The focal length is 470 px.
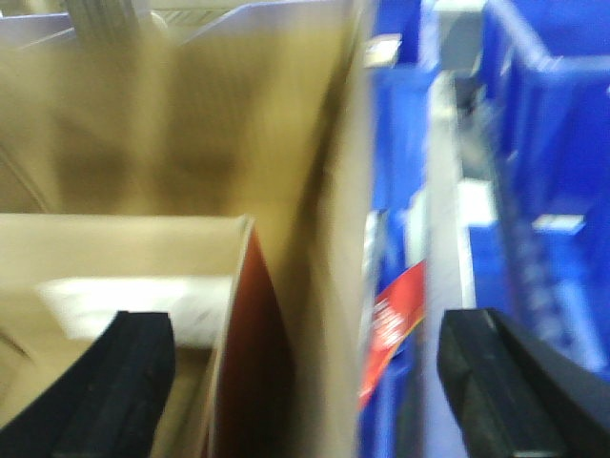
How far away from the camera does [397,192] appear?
0.548 meters

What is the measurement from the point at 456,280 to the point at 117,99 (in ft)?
1.075

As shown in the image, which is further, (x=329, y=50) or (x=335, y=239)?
(x=329, y=50)

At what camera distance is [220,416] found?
0.709 feet

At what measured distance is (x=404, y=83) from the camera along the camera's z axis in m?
0.441

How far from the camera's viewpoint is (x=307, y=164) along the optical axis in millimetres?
414

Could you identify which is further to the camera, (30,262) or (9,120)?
(9,120)

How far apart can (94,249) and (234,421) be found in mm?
118

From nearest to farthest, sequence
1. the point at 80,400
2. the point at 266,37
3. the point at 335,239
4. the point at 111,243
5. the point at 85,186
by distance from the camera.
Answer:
the point at 80,400 < the point at 335,239 < the point at 111,243 < the point at 266,37 < the point at 85,186

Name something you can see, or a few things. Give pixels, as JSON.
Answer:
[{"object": "box", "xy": [315, 191]}]

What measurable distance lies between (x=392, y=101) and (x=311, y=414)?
1.143ft

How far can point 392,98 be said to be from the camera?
452 millimetres

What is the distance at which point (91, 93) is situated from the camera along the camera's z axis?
0.379 m

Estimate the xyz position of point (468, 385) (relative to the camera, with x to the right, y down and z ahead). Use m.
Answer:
(0.032, 0.033, 0.093)

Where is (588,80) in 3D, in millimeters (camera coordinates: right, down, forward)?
(257, -122, 428)

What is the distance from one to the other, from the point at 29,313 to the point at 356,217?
229mm

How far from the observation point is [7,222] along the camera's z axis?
0.839ft

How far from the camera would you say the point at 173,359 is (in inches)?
4.52
